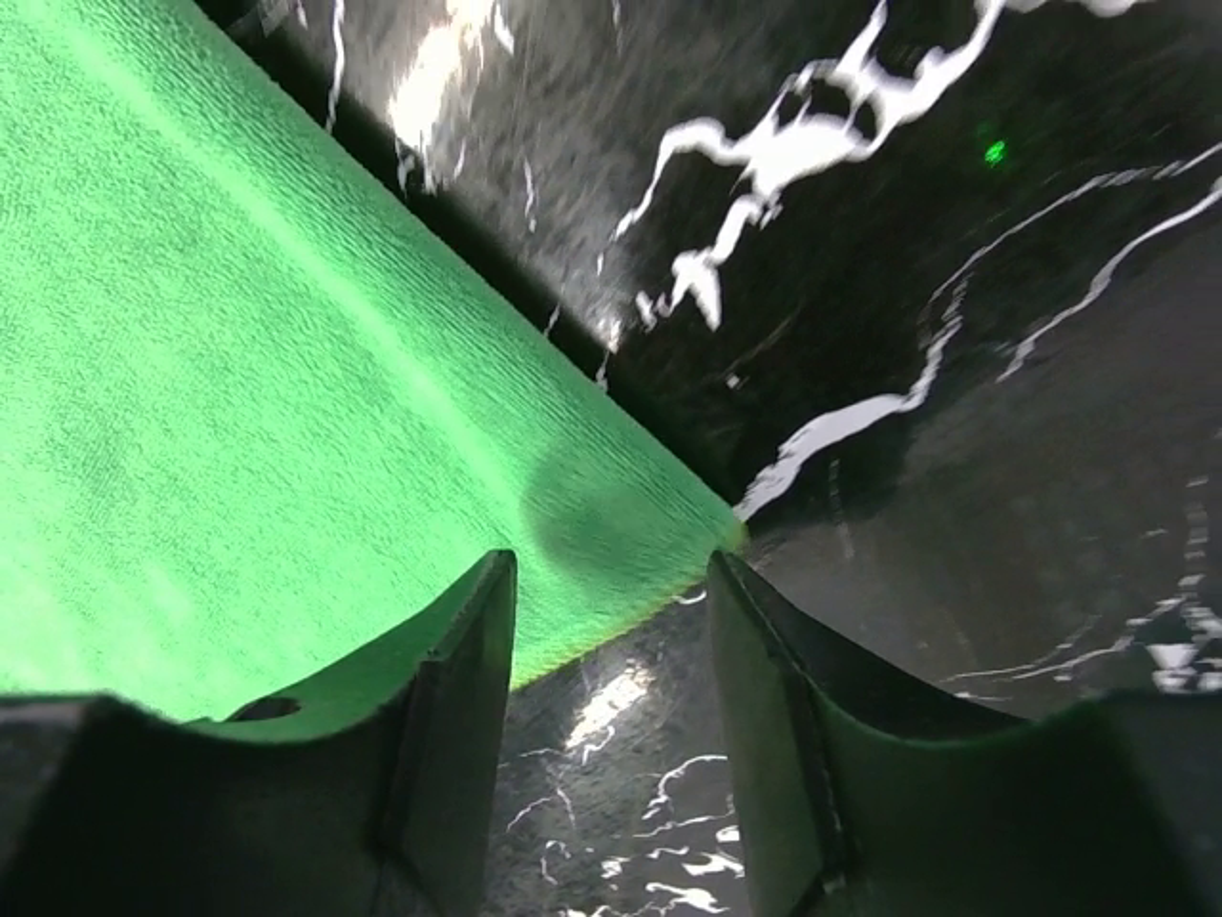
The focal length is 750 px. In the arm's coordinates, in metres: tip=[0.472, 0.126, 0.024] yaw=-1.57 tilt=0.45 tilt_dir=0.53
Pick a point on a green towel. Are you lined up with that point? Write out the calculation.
Green towel: pixel (277, 419)
Where the gripper would land: (613, 555)
Gap right in the image ≈ -0.077 m
Gap up in the image ≈ 0.021 m
Image right, in the arm's axes = (cos(yaw), sin(yaw)) = (cos(-1.57), sin(-1.57)) = (0.001, -1.000)
Image up, in the arm's axes = (-sin(yaw), cos(yaw)) = (1.000, 0.001)
Move = gap right × image right + gap up × image up = -0.077 × (0.001, -1.000) + 0.021 × (1.000, 0.001) = (0.021, 0.077) m
New position = tip + move = (0.472, 0.126) + (0.021, 0.077) = (0.493, 0.203) m
Length of the move = √(0.021² + 0.077²) = 0.080 m
Lined up (within 0.02 m)? 0.080 ≥ 0.02, so no
